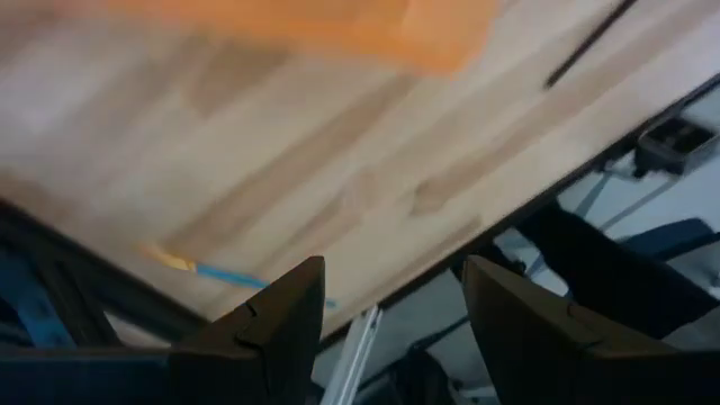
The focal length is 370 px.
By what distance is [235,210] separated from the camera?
0.250 metres

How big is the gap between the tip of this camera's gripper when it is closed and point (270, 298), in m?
0.044

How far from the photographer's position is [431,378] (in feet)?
6.888

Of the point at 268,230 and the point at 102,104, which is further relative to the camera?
the point at 268,230

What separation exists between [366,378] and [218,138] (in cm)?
215.2

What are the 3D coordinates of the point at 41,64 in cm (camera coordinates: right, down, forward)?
(-15.3, -6.7, 17.1)

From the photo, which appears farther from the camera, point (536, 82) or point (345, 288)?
point (345, 288)

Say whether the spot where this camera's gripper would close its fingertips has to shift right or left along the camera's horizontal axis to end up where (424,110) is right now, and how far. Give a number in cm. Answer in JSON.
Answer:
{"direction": "right", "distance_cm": 3.3}

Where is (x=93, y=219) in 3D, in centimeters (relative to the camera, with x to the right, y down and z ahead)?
(-16.5, 0.8, 22.0)

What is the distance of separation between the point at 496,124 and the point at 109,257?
0.292 meters

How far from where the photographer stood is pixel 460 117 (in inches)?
10.61

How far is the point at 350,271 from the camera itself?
323mm

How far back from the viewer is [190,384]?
0.125 ft

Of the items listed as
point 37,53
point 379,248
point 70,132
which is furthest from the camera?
point 379,248

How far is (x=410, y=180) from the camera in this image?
287 mm

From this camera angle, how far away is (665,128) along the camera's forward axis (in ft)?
1.077

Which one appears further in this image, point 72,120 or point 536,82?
point 536,82

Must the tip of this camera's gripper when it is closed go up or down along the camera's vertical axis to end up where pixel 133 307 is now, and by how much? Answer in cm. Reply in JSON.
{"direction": "down", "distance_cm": 5.1}

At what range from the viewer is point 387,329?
1.880m

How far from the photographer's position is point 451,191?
1.014 ft

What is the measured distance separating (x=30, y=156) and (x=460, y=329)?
2128mm

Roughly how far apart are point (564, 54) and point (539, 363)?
27.1 cm

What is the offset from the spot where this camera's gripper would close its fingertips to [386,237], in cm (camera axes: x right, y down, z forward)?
(1.0, 0.8, 20.4)

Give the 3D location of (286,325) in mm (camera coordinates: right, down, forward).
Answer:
(-14, 22, 68)

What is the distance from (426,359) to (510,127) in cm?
213.1

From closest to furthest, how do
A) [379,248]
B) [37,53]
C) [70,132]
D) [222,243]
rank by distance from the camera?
1. [37,53]
2. [70,132]
3. [222,243]
4. [379,248]

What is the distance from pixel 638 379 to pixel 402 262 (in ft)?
0.961
